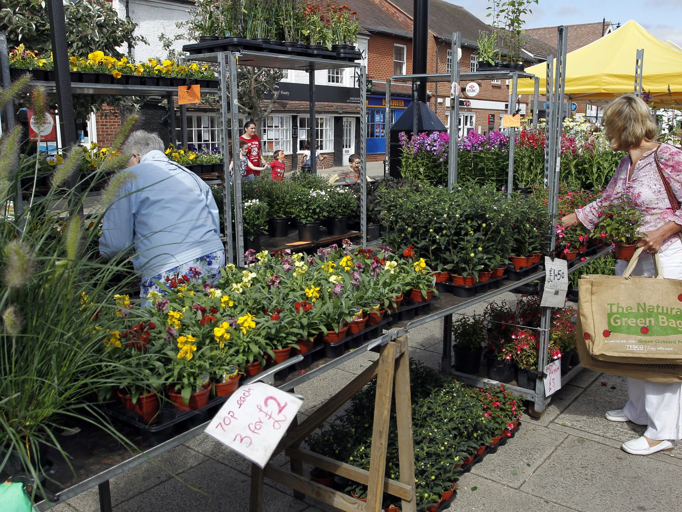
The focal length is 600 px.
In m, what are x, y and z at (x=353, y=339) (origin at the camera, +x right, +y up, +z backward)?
(0.05, -0.33, -2.38)

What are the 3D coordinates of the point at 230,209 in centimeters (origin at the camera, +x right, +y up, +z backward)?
(-86, 36, -466)

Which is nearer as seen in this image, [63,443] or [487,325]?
[63,443]

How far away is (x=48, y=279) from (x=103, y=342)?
0.26m

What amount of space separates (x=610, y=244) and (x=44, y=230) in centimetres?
381

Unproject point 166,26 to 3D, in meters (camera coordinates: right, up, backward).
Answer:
(-4.74, 6.20, -16.27)

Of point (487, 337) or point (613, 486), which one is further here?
point (487, 337)

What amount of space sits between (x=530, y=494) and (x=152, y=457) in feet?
6.72

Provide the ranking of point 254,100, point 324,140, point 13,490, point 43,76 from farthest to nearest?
point 324,140 > point 254,100 > point 43,76 > point 13,490

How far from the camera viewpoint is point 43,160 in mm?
2096

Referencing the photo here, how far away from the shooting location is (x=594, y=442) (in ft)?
11.5

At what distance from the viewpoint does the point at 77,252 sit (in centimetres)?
154

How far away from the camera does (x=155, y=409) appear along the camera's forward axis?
173cm

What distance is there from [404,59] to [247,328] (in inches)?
1021

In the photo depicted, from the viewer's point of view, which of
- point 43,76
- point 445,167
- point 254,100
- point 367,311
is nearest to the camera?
point 367,311

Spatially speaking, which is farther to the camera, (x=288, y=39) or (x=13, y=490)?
(x=288, y=39)

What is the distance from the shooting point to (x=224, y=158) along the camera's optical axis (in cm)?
461

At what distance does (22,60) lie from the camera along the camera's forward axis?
471 cm

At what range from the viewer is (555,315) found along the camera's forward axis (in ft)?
13.9

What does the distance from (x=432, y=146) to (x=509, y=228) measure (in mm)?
4403

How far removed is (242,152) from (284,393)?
693 cm

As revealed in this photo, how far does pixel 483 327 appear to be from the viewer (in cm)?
399

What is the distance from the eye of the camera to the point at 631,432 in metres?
3.63
